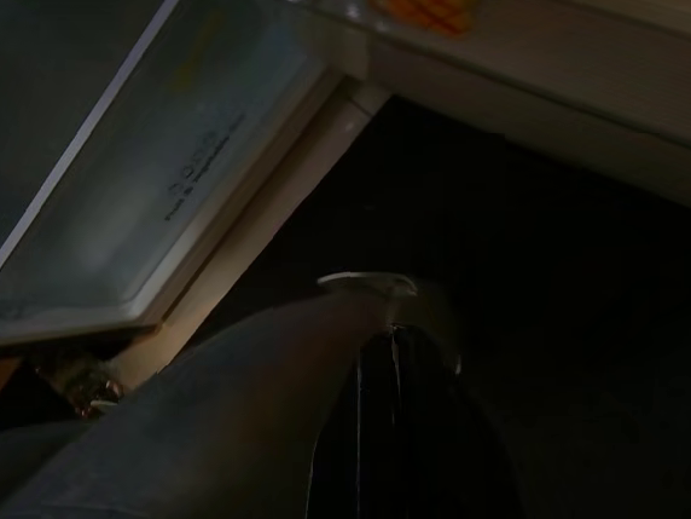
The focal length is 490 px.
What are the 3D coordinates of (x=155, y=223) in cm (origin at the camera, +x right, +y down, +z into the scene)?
(-24.1, -4.6, 62.3)

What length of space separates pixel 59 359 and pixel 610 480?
2.391 feet

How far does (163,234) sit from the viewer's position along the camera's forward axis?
0.647 metres

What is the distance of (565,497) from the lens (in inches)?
20.43

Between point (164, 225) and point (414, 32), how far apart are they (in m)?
0.450

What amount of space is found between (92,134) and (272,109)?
9.53 inches

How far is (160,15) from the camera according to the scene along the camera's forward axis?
43.3 centimetres

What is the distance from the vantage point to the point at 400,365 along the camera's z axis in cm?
9.0

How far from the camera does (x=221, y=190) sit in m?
0.645

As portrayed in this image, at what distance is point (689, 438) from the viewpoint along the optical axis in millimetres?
490

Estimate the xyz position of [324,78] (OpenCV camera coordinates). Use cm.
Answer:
(-2.8, -24.0, 64.9)

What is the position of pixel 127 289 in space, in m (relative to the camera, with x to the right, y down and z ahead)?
(-0.296, 0.041, 0.666)

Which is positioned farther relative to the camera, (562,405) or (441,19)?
(562,405)

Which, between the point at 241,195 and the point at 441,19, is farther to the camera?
the point at 241,195

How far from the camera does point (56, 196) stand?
0.460 meters

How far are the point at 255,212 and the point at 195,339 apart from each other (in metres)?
0.210

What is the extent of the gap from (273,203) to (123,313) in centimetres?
25.5

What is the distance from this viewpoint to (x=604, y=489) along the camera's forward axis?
1.669ft

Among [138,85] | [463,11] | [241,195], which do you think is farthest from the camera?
[241,195]

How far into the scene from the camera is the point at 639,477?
19.72 inches

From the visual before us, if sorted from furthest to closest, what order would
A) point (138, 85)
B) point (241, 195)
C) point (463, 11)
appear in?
point (241, 195) > point (138, 85) > point (463, 11)

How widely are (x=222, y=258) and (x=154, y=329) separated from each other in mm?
153

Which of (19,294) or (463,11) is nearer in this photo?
(463,11)
